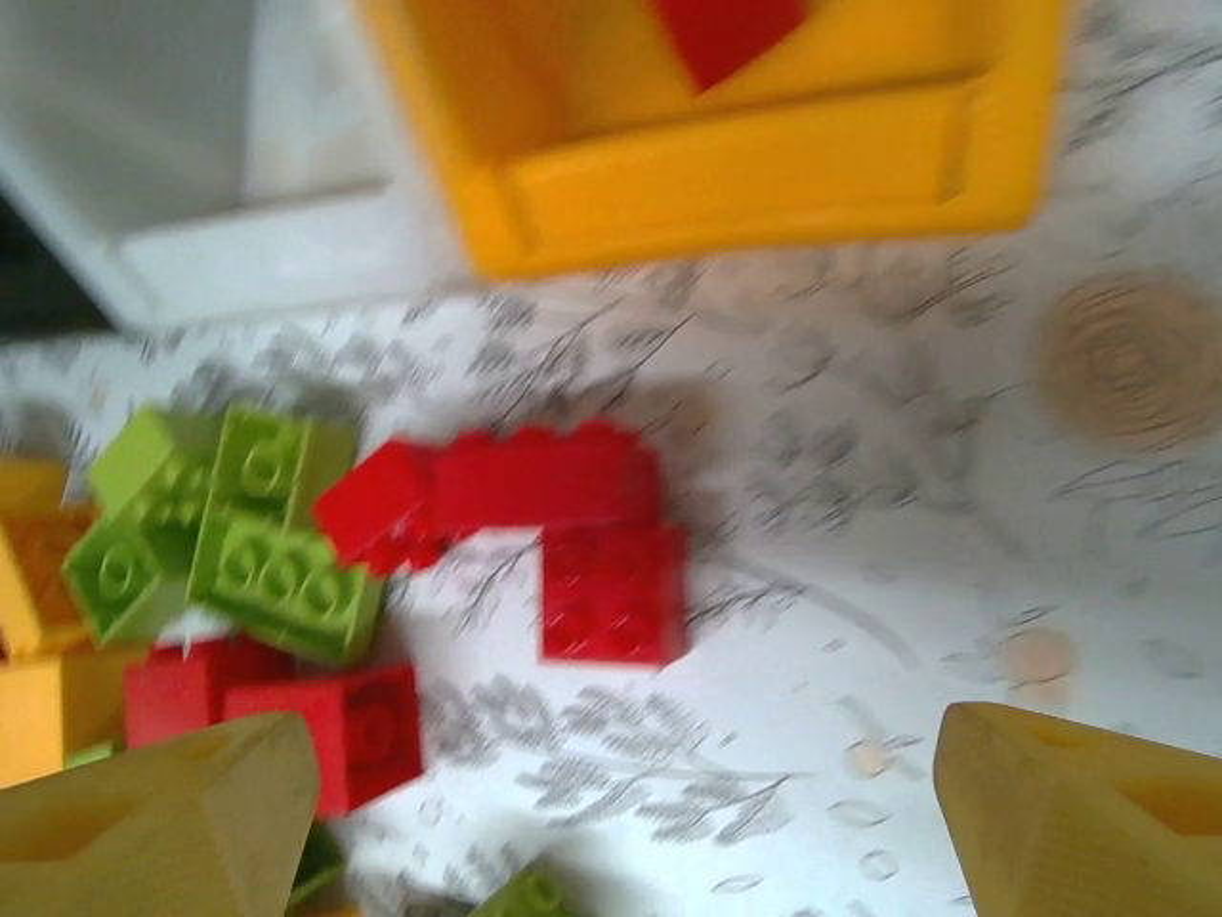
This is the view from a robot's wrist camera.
### Which side of the red square lego located at (363, 715) needs a block so the orange-yellow brick located at (41, 621) can't slide sideways into it, left or right, from the camera's view?
left

### If the light green brick located at (273, 581) were pushed sideways until it fit snugly against the orange-yellow brick located at (41, 621), which way would it travel in the photo, left or right?
left

